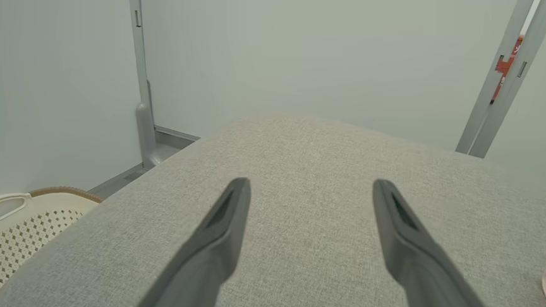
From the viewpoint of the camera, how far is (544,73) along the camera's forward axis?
645 millimetres

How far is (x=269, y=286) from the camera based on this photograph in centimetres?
23.8

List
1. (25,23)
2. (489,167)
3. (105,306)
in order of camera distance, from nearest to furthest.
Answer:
(105,306) → (489,167) → (25,23)

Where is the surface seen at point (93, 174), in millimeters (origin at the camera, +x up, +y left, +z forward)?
(-49, 419, 752)

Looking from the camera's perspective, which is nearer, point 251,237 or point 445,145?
point 251,237

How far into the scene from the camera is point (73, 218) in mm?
674

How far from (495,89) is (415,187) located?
1.747ft

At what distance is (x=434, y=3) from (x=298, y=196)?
2.055 feet

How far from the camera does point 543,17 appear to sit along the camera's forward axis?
2.008 feet

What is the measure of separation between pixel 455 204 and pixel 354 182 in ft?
0.39

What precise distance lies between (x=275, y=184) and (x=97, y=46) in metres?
0.55

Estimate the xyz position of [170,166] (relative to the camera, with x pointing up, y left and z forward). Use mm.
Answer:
(-16, 125, 393)

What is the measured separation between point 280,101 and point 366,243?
692 millimetres

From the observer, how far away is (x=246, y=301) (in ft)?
0.75

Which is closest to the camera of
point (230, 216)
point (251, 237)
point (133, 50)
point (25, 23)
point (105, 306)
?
point (230, 216)

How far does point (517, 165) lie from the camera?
2.411 feet

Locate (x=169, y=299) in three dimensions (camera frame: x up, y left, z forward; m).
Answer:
(-0.031, 0.022, 0.065)

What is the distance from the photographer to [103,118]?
2.438 feet

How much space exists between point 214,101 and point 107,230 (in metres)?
0.76

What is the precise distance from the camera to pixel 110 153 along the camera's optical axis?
30.85 inches

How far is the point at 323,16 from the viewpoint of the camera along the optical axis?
79.1 centimetres

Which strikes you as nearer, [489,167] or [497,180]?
[497,180]

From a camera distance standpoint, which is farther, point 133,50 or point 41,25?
point 133,50
